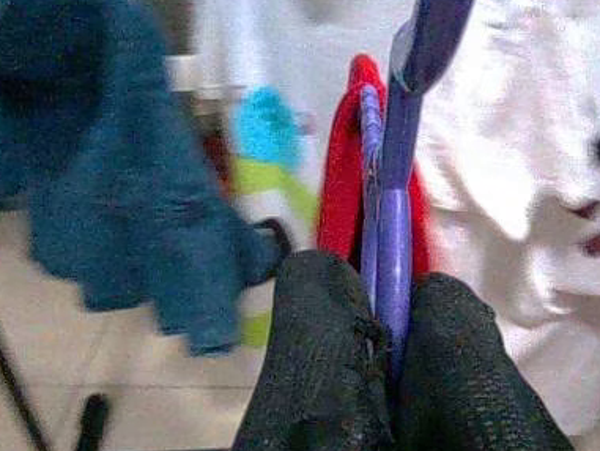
What's nearer the camera in this picture, the point at <512, 190> or the point at <402, 319>?
the point at <402, 319>
How far into the scene is the point at <544, 106>, counting from the camera?
43.2 cm
what depth is the point at <429, 171> at
47.8 cm
Could you estimate how far the point at <496, 178> is from the camera?
46.2 cm
